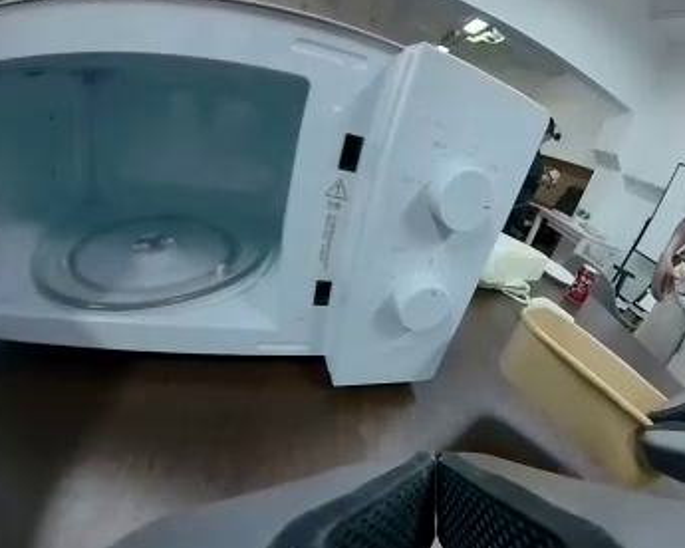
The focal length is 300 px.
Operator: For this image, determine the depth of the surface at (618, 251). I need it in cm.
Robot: 215.2 cm
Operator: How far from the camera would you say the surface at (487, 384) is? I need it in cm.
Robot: 28.5 cm
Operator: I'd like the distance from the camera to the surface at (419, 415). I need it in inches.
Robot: 9.3 in
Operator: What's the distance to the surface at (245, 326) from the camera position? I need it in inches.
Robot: 9.4 in
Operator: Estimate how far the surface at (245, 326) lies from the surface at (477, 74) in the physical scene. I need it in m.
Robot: 0.231 m
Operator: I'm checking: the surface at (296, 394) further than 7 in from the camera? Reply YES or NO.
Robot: YES
